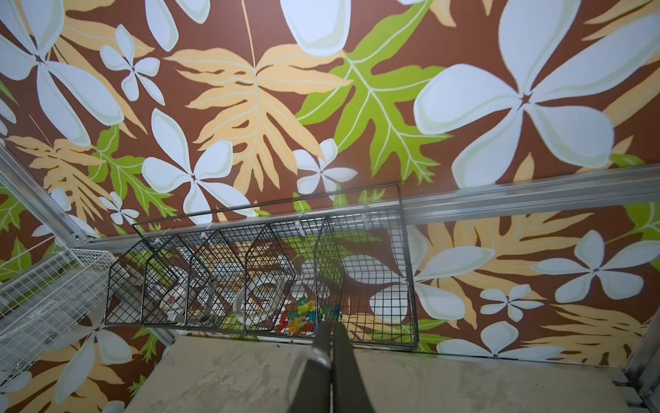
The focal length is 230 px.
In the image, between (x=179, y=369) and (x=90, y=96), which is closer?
(x=90, y=96)

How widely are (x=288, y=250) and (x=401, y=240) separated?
22.3 cm

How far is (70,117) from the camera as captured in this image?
1.365ft

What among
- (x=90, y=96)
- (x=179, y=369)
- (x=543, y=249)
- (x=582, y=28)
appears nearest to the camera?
(x=582, y=28)

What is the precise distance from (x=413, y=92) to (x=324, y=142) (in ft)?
0.424

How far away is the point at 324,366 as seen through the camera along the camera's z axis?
7.1cm

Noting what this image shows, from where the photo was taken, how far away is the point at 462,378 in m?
0.480

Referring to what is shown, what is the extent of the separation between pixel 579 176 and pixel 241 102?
1.461 ft

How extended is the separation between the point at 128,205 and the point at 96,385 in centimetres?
51.4

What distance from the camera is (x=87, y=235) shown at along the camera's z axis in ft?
2.028

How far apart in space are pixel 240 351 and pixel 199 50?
0.707 m

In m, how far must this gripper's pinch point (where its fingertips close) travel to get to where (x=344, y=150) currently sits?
0.272

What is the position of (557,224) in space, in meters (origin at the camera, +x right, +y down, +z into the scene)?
(0.326, 0.026, 0.329)

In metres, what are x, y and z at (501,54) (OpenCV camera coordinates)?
(0.183, -0.149, 0.245)

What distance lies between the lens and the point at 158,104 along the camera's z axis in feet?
1.187

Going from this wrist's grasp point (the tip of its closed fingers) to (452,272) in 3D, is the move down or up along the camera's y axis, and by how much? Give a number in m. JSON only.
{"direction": "down", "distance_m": 0.060}

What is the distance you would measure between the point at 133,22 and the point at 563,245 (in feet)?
2.197

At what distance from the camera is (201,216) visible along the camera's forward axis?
47.8 cm

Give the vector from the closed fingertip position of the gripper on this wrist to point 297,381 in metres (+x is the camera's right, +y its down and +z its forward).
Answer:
(-0.076, 0.347, 0.468)

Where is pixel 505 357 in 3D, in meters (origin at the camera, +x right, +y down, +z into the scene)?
(0.381, 0.306, 0.499)

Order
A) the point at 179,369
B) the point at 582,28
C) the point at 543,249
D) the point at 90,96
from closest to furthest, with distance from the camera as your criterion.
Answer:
the point at 582,28 < the point at 543,249 < the point at 90,96 < the point at 179,369

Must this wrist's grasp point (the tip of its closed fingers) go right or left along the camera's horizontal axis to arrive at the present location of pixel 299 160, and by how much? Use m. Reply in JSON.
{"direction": "left", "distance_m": 0.046}

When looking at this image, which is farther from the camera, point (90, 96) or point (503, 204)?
point (90, 96)

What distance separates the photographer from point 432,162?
318 millimetres

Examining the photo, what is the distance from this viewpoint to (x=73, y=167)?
1.602 feet

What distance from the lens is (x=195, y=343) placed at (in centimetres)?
75.3
